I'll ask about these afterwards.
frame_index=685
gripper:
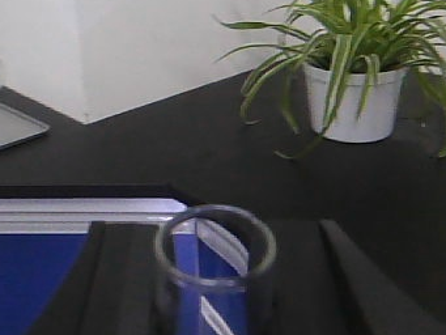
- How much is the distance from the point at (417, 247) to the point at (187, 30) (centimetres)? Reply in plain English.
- Estimated: 68.0 cm.
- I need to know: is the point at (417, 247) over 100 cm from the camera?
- no
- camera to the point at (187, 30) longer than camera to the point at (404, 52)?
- yes
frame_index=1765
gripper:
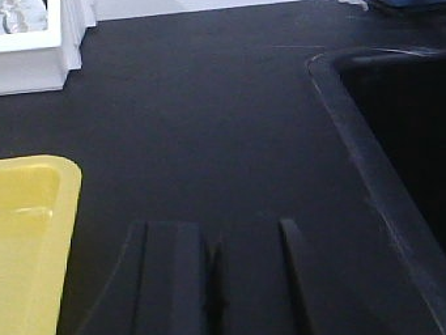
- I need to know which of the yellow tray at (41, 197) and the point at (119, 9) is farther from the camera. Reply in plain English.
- The point at (119, 9) is the farther one.
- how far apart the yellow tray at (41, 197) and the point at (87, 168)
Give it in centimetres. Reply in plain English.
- Roughly 4.9 cm in a straight line.
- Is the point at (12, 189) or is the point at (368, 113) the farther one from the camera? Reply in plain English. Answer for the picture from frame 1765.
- The point at (368, 113).
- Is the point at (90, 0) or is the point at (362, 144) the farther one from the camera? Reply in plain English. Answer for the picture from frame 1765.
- I think the point at (90, 0).
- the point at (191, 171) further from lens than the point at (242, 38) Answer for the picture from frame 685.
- no
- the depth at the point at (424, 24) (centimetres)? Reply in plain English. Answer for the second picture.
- The camera is 66.3 cm from the point at (424, 24).
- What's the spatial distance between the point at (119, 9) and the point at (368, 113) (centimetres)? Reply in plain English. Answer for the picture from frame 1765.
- I get 36.0 cm.
